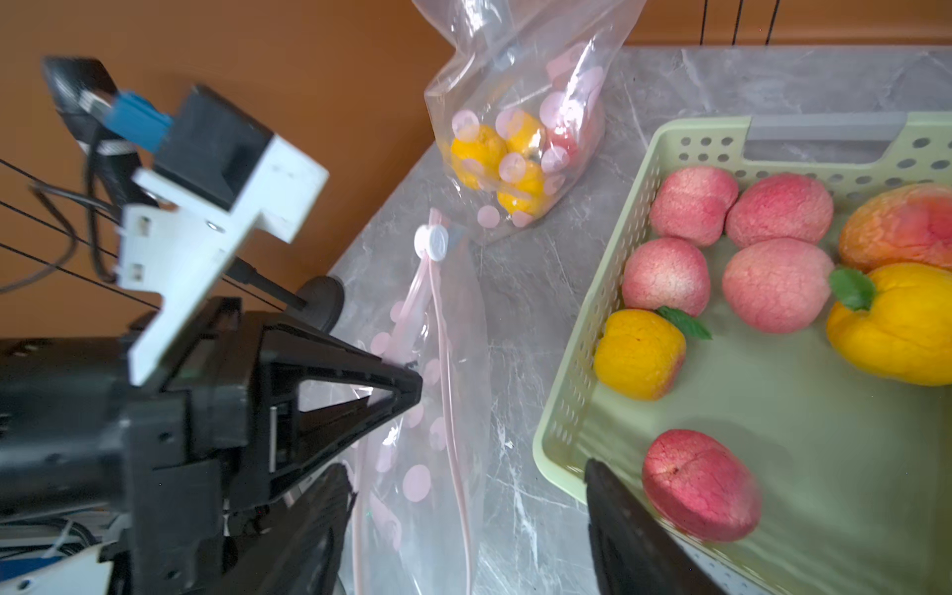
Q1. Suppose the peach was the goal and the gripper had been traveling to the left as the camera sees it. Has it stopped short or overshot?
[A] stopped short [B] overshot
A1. [B]

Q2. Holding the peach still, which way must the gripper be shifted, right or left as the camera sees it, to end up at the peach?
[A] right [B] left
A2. [A]

